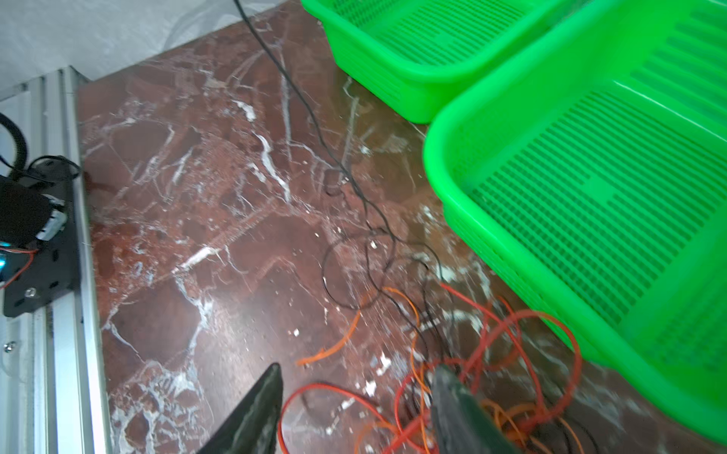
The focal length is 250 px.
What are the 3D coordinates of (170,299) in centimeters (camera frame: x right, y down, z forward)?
(-19.6, 7.0, 27.2)

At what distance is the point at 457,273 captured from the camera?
0.260 m

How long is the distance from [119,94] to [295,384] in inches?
19.70

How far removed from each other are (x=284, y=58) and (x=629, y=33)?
452mm

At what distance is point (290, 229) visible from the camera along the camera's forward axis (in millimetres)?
294

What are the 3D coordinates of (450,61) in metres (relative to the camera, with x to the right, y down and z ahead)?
(0.144, -0.234, 0.381)

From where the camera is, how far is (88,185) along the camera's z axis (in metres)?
0.343

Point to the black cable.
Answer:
(312, 115)

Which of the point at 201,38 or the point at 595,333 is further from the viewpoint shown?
the point at 201,38

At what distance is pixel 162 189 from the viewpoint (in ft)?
1.084

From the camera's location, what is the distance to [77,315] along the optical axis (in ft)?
0.894

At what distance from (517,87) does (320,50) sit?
1.017 feet

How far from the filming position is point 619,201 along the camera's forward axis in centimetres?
27.2

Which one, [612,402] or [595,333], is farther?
[612,402]

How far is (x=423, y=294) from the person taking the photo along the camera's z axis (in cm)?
25.5

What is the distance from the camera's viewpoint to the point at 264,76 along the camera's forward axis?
40.2 centimetres

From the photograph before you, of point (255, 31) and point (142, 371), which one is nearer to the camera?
point (142, 371)

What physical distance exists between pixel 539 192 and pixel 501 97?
112mm
